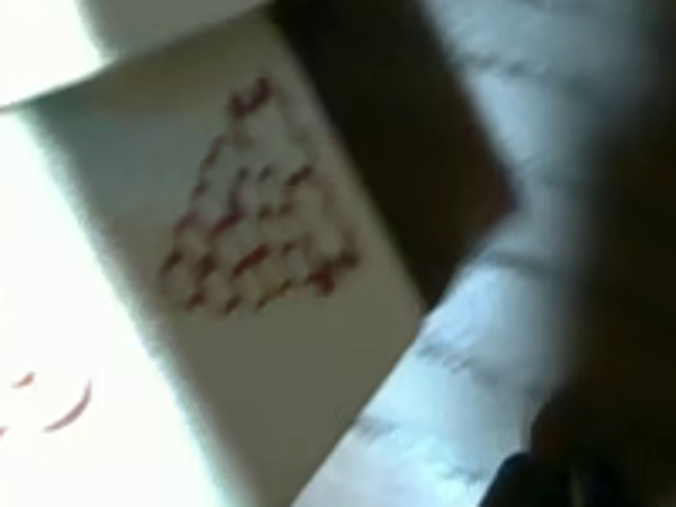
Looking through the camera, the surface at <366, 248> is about 90 mm away.
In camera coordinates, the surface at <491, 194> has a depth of 88 mm.
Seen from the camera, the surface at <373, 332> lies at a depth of 88 mm.
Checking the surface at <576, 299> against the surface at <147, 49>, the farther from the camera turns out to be the surface at <576, 299>.
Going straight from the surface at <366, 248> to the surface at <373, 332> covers 7 mm.
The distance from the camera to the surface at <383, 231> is 92 mm.
